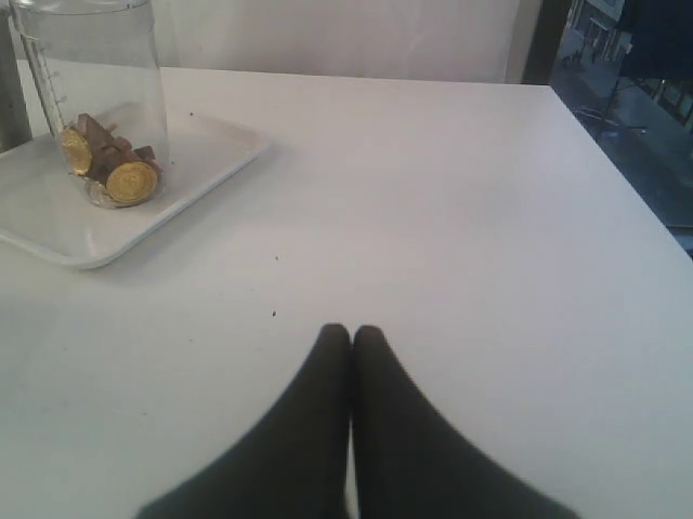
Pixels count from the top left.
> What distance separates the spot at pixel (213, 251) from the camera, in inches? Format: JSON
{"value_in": 16}
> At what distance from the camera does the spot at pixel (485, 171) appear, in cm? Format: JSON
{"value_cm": 52}
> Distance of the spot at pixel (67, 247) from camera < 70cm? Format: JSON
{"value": true}
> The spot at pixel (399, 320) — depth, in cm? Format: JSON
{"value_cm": 35}
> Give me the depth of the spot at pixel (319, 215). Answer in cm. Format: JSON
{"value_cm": 45}
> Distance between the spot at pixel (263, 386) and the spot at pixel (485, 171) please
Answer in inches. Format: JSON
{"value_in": 13}
